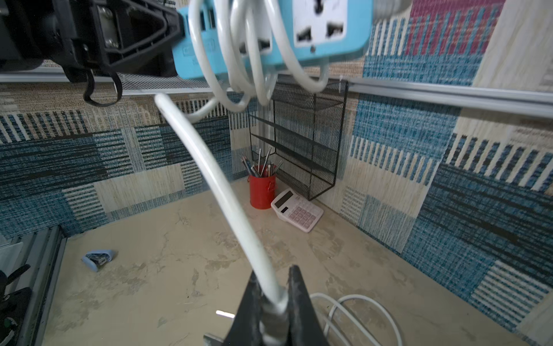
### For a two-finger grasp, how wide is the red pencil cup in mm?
It's about 83mm across.

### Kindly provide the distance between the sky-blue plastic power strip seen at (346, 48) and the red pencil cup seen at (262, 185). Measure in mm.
Just about 524mm.

